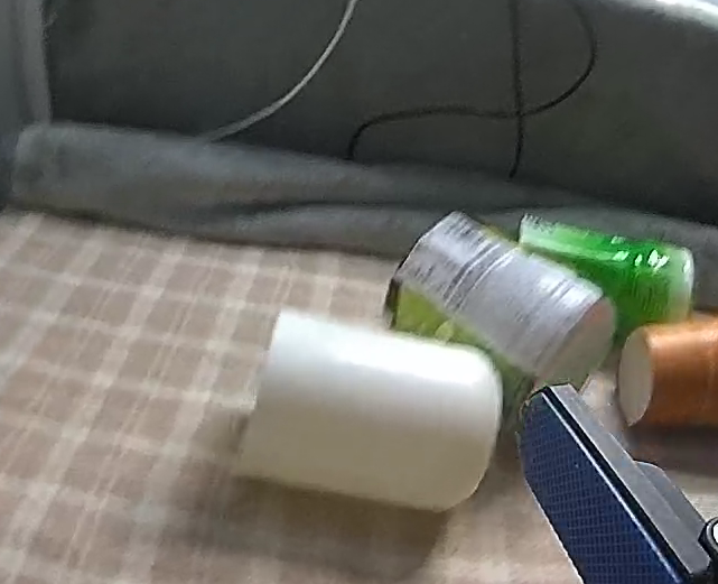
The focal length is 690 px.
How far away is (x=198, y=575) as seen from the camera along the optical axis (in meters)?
0.248

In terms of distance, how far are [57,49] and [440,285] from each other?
31.4 cm

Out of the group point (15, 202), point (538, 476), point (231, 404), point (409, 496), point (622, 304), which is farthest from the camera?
point (15, 202)

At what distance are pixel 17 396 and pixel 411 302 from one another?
19.8 cm

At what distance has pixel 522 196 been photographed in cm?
46.4

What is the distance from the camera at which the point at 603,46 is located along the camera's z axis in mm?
417

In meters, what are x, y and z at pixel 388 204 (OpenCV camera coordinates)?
(0.020, -0.057, 0.455)

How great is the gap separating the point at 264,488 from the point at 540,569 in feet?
0.417

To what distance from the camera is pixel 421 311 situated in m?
0.340

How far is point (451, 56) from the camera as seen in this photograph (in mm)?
427

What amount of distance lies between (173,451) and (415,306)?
13.5 cm

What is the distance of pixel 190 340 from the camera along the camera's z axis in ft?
1.182

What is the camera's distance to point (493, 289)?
0.321 m

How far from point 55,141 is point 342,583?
0.325 metres

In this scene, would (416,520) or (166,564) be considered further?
(416,520)

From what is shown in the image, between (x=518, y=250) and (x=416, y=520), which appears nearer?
(x=416, y=520)

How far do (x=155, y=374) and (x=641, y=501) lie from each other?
28.6 cm

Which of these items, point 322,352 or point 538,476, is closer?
point 538,476

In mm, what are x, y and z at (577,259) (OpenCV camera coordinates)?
(130, -16, 395)

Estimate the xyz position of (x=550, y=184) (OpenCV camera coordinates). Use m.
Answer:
(0.138, -0.072, 0.475)

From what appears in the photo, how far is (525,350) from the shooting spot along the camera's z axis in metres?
0.302

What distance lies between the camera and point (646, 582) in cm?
7.6

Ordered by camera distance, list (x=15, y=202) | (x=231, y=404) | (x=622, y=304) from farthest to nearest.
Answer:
(x=15, y=202)
(x=622, y=304)
(x=231, y=404)
